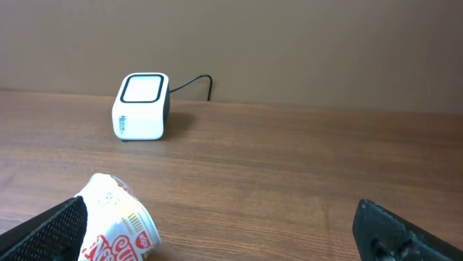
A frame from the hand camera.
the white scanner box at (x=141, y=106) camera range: 48.0 cm
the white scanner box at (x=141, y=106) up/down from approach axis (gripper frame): 12.2 cm down
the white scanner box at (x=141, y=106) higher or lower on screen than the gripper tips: higher
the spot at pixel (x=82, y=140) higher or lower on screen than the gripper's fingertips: higher
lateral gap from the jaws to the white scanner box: 13.8 cm left
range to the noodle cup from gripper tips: 16.7 cm
